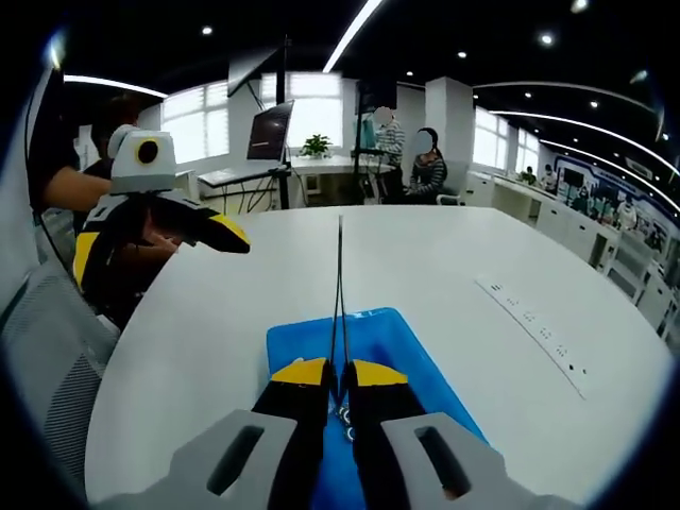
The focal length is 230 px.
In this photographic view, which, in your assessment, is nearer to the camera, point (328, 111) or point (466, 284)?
point (466, 284)

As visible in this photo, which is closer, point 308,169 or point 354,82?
point 308,169

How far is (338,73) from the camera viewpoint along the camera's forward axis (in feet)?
10.511

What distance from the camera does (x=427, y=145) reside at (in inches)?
72.46

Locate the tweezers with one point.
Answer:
(340,288)

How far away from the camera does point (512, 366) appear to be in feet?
0.602

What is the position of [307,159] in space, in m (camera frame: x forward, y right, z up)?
(2.623, -0.426, 1.257)

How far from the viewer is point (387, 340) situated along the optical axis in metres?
0.209

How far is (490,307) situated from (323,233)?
371mm

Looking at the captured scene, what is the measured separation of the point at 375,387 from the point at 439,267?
0.346 meters

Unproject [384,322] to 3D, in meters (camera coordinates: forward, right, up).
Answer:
(0.208, 0.041, -0.061)

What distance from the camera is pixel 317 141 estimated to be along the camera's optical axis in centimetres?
278.8

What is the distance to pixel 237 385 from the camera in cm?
17.5

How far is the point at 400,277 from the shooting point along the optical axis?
351 millimetres

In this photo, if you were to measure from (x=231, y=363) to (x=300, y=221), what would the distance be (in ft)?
1.407

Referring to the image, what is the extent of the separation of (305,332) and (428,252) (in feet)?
1.086

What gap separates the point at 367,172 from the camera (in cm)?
209.4
